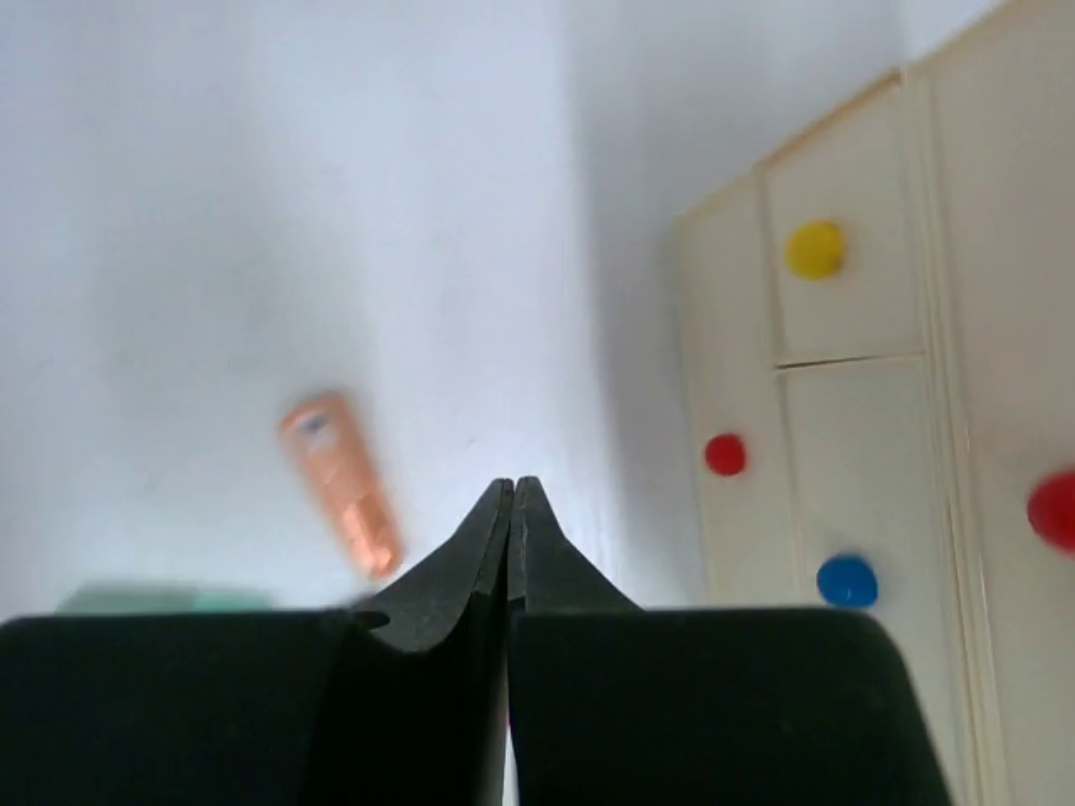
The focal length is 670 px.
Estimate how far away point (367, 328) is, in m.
0.305
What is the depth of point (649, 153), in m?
0.331
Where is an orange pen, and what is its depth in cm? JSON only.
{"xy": [319, 429], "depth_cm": 28.9}
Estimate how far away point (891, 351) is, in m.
0.198
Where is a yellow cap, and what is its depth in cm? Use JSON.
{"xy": [815, 251], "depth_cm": 21.9}
